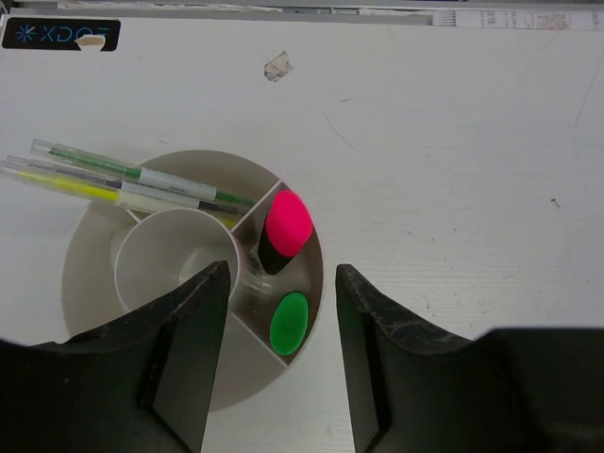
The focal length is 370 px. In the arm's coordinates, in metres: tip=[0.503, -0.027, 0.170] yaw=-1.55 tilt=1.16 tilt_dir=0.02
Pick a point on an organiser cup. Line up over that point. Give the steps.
Organiser cup: at (86, 284)
Where the gripper would land: (287, 302)
Offset right in the image: about -0.117 m
Offset up in the image: about 0.002 m
Image right, in the arm's axes = (cos(yaw), sin(yaw)) = (cos(-1.55), sin(-1.55)) = (0.021, -1.000)
Image up, in the arm's axes = (-sin(yaw), cos(yaw)) = (1.000, 0.021)
Move = offset right * image right + offset up * image up = -0.117 * (0.021, -1.000) + 0.002 * (1.000, 0.021) = (0.000, 0.117) m
New position = tip + move = (0.503, -0.027) + (0.000, 0.117) = (0.503, 0.090) m
Distance to move = sqrt(0.000^2 + 0.117^2) = 0.117 m
Lined up before moving (within 0.02 m)? 0.117 >= 0.02, so no
